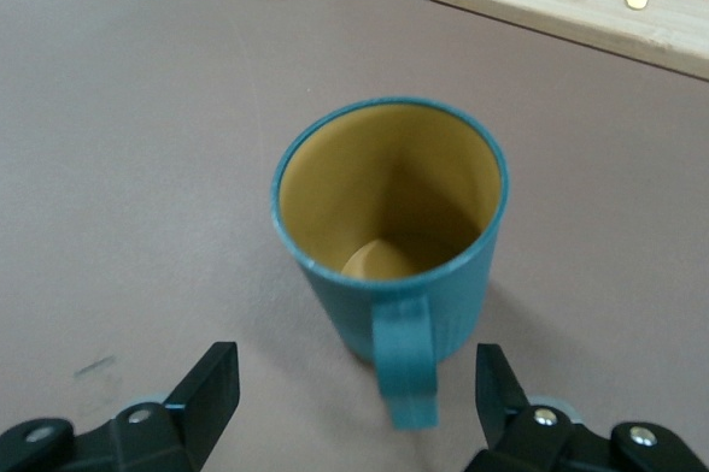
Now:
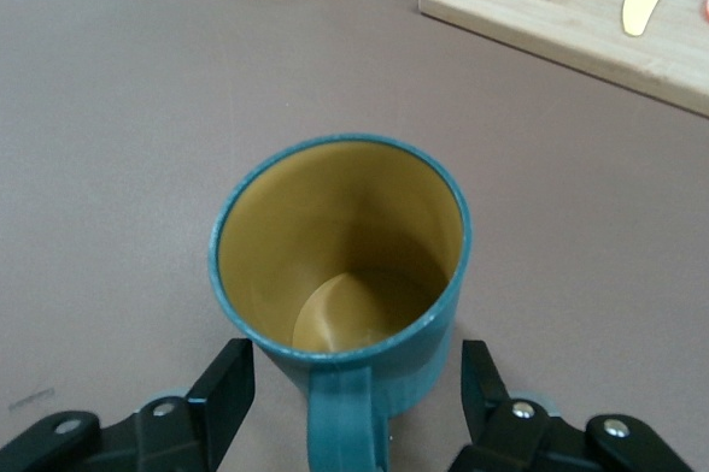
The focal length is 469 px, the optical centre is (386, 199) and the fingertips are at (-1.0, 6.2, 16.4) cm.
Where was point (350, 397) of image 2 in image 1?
[412, 322]
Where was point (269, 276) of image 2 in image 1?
[318, 232]
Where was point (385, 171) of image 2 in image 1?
[422, 132]
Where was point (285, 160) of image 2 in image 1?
[330, 123]
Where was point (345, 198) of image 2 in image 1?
[383, 161]
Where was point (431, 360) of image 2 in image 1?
[472, 300]
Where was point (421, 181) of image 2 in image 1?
[457, 138]
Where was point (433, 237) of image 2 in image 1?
[466, 194]
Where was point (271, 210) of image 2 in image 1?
[318, 171]
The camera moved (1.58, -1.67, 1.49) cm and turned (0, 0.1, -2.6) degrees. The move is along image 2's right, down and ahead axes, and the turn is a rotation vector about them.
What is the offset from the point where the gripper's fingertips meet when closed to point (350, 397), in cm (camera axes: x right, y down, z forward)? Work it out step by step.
Match in image 1: (412, 322)
Lens distortion: small
With the camera's turn undone = (412, 322) rotated by (0, -0.1, 2.6) degrees = (406, 323)
Disparity in y = 323 - 397 = -74 px
Pixels from centre = 323 - 199 = 124 px
Depth = (focal length * move down - pixels from centre * move ahead) / disparity = (469 * (-1.67) - 124 * 1.49) / (-74) = (-783.23 - 184.76) / (-74) = -967.99 / (-74) = 13.1 cm
Right of the camera = (x - centre x) * depth / focal length = (350 - 386) * 13.1 / 469 = -1.0 cm
Down from the camera = (y - centre y) * depth / focal length = (397 - 199) * 13.1 / 469 = 5.5 cm
From the fingertips = (right, down, depth) - fingertips = (-1.0, 5.5, 13.1) - (-1.0, 6.2, 16.4) = (0.0, -0.7, -3.3) cm
Would the fingertips close on that exact spot? maybe
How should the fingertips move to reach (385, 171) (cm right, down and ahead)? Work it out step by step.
Match in image 1: (422, 132)
Lens distortion: small
With the camera's turn undone = (422, 132) rotated by (0, -0.1, 2.6) degrees = (424, 134)
Disparity in x = 424 - 385 = 39 px
Pixels from centre = 424 - 386 = 38 px
Depth = (focal length * move right - pixels from centre * move ahead) / disparity = (469 * 1.58 - 38 * 1.49) / 39 = (741.02 - 56.62) / 39 = 684.4 / 39 = 17.5 cm
Right of the camera = (x - centre x) * depth / focal length = (385 - 386) * 17.5 / 469 = 0.0 cm
Down from the camera = (y - centre y) * depth / focal length = (171 - 199) * 17.5 / 469 = -1.0 cm
From the fingertips = (right, down, depth) - fingertips = (0.0, -1.0, 17.5) - (-1.0, 6.2, 16.4) = (1.0, -7.2, 1.1) cm
Would the fingertips close on that exact spot? no
